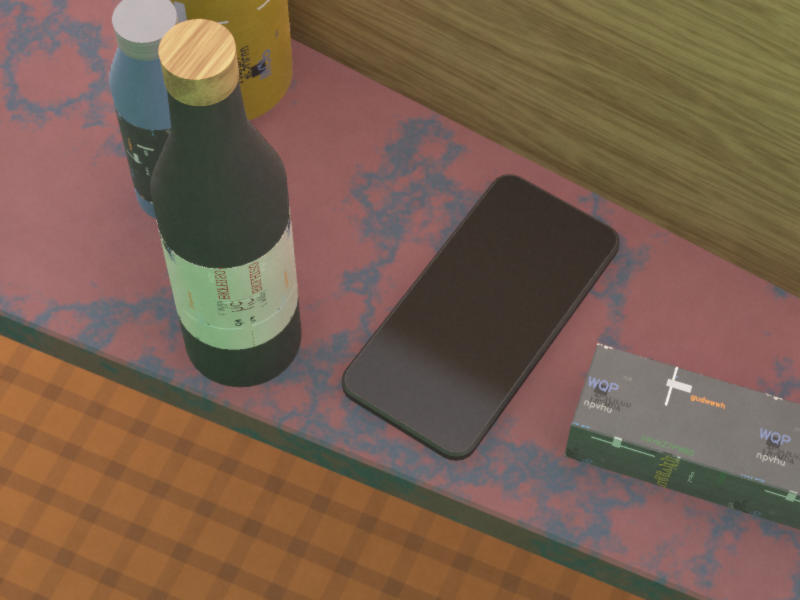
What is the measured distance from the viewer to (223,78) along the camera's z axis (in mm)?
641

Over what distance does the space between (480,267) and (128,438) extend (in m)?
0.78

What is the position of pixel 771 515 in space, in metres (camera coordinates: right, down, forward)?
(0.178, 0.103, 0.787)

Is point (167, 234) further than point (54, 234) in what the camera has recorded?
No

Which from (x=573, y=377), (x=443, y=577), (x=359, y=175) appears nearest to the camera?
(x=573, y=377)

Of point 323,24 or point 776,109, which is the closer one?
point 776,109

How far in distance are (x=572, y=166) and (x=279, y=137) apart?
16.1 cm

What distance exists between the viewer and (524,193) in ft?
2.88

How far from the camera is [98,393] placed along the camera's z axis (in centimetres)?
158.2

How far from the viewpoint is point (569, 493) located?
31.46 inches

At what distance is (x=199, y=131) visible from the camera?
2.180ft

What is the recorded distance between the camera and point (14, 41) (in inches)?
36.91

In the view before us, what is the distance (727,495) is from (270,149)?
0.900 ft

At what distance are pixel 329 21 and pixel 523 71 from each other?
0.13 meters

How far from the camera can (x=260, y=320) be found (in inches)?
30.52

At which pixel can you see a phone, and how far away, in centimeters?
(480, 316), 83.9 centimeters

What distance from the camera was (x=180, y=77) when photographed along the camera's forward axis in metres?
0.64

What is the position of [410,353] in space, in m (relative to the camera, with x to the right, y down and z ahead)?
(0.005, 0.027, 0.828)
